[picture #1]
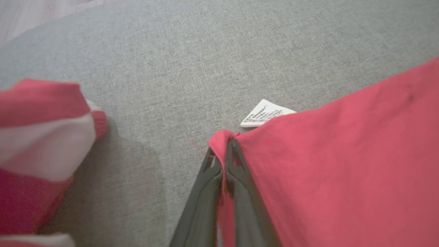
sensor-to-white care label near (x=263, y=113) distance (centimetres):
11.3
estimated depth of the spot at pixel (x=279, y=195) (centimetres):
9.3
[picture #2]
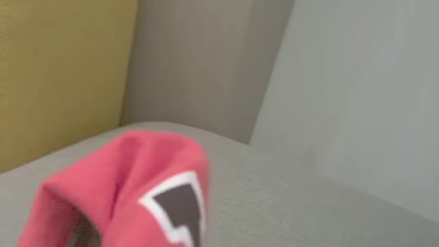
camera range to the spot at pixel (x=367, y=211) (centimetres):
50.9
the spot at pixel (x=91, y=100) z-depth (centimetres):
62.8
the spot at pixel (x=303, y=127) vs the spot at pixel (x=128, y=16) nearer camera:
spot at pixel (x=128, y=16)
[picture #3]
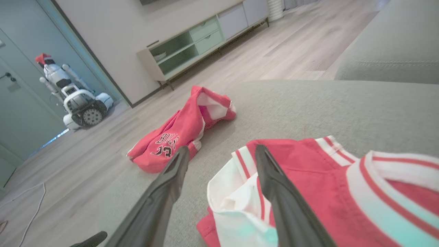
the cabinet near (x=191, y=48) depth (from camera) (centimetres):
207.5
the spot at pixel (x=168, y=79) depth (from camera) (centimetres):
197.2
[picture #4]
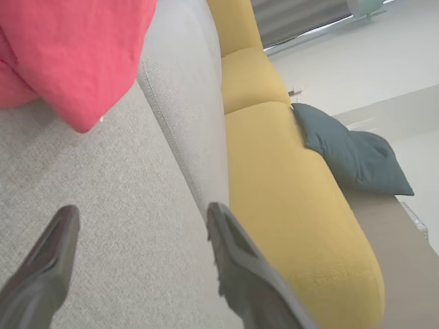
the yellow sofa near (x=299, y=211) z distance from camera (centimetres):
97.8
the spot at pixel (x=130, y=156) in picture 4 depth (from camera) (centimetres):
29.4
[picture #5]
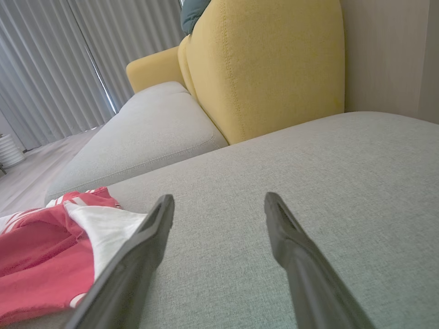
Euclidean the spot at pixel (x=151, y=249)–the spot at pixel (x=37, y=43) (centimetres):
418.6
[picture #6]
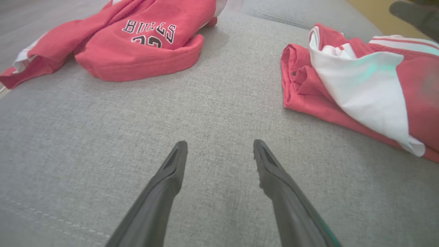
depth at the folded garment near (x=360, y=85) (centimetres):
14.9
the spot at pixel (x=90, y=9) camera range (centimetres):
108.8
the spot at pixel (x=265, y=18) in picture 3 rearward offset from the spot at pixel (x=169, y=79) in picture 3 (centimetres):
62.9
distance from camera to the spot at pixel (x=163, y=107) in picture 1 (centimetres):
12.3
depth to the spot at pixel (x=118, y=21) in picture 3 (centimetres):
176.1
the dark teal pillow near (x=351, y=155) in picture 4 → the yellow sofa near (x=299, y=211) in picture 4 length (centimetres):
49.4
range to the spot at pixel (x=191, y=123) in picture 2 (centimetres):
71.7
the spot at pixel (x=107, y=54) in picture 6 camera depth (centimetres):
16.1
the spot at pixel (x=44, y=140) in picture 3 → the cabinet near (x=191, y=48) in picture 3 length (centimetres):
247.3
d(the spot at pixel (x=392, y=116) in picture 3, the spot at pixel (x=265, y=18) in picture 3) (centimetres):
308.9
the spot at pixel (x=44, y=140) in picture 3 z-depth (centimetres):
232.9
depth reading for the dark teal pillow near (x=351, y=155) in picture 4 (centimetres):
136.0
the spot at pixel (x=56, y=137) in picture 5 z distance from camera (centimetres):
354.0
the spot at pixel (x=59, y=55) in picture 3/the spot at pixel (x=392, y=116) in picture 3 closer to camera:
spot at pixel (x=392, y=116) in picture 3
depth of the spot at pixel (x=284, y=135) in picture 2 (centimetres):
93.3
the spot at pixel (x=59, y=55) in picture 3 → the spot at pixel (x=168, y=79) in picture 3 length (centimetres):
171.0
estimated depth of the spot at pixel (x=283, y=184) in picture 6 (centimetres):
7.3
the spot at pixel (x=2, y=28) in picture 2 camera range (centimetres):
45.0
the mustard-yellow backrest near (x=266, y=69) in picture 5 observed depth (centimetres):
51.9
